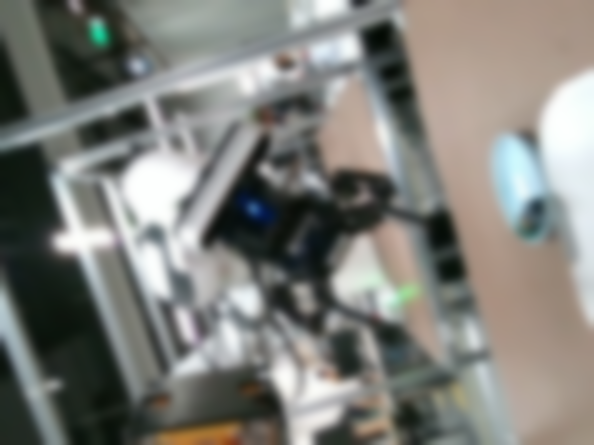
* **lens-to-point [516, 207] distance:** 37.8 inches.
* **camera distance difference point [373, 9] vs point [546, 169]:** 34.7 inches.
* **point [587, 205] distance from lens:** 18.2 inches.
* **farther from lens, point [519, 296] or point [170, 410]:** Point [519, 296].
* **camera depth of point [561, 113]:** 18.2 inches.
